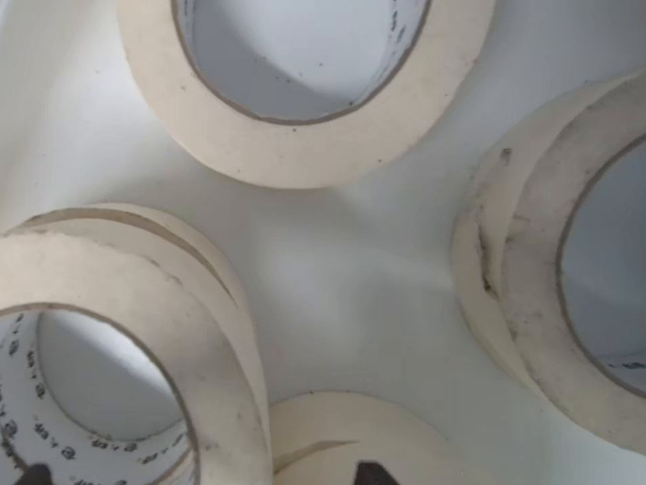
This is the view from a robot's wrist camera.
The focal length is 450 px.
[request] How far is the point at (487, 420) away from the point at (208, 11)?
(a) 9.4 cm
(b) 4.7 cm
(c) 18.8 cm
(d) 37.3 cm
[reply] c
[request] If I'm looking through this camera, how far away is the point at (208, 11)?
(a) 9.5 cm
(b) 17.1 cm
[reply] b
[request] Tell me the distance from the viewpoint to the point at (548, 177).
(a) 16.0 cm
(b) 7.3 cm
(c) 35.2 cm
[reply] a
